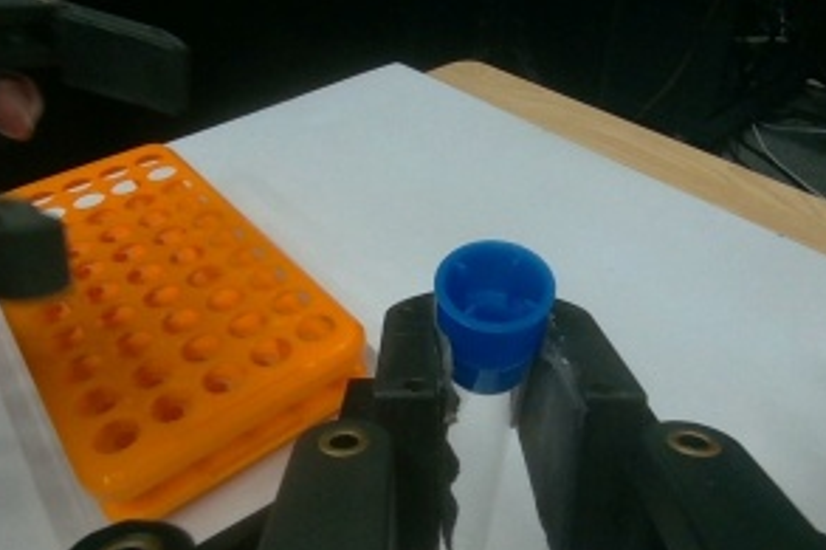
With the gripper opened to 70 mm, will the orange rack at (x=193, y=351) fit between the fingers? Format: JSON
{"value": false}
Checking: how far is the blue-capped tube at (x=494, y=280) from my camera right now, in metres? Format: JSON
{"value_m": 0.077}
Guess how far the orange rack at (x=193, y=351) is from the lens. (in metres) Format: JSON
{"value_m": 0.270}
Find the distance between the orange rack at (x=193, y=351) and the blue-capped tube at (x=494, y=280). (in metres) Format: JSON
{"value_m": 0.223}
